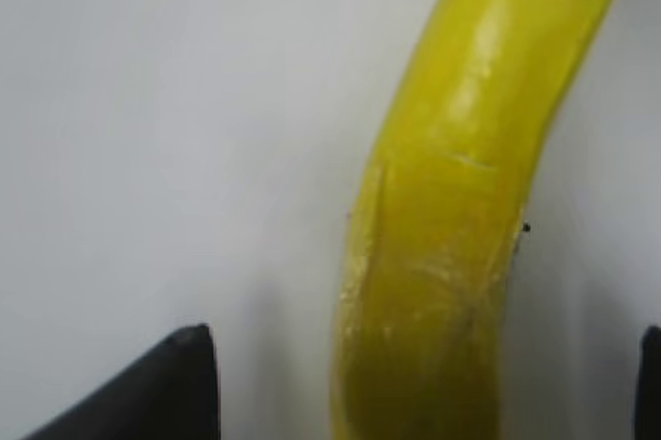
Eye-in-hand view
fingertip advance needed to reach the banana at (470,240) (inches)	1
